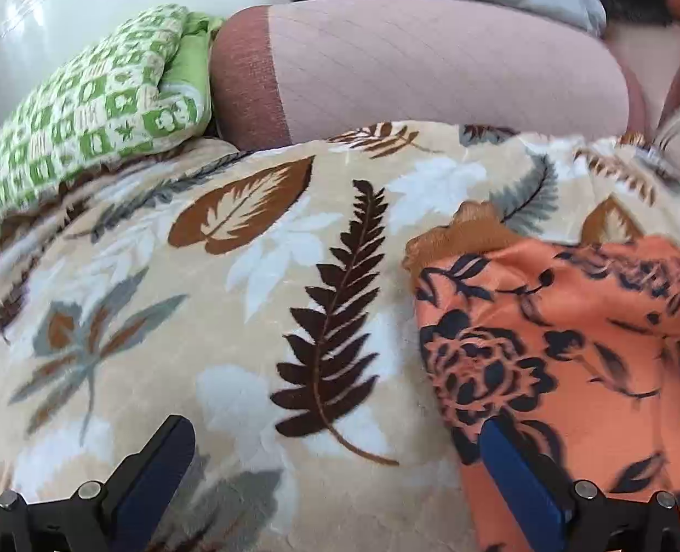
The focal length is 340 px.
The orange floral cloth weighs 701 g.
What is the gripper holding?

Nothing

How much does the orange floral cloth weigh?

701 g

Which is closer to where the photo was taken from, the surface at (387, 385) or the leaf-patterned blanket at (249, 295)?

The surface at (387, 385).

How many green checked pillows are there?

There is one green checked pillow.

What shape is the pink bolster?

Long and cylindrical

